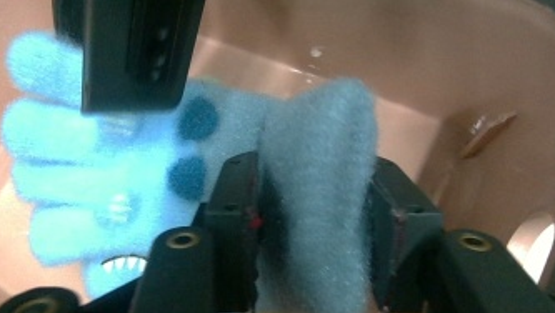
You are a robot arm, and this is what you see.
**What's the depth to pixel (x=289, y=4)? Round it. Use a full sentence.**
The camera is separated from pixel (x=289, y=4) by 15 cm.

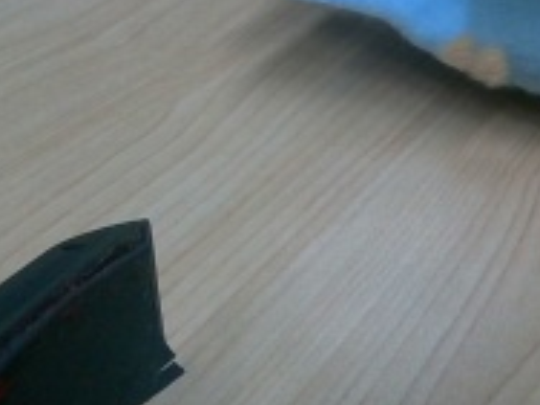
**What's the depth to pixel (x=254, y=145)? Round it. Use a full sentence.**
The camera is separated from pixel (x=254, y=145) by 19 cm.

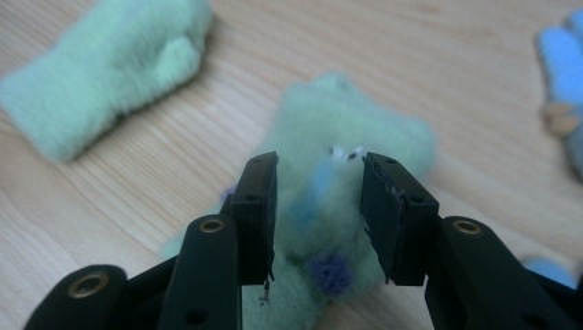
**What's the depth to pixel (x=278, y=30)? Round it. Use a full sentence.**
The camera is separated from pixel (x=278, y=30) by 18 cm.

